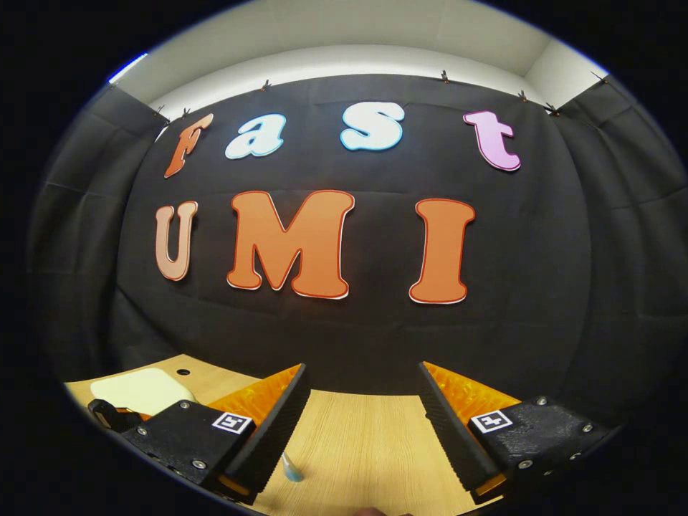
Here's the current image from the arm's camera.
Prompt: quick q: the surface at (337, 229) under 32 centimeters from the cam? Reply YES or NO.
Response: NO

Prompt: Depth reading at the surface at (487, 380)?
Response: around 52.6 centimeters

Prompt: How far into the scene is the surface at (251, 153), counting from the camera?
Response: around 63.7 centimeters

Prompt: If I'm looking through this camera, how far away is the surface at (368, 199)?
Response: around 56.4 centimeters

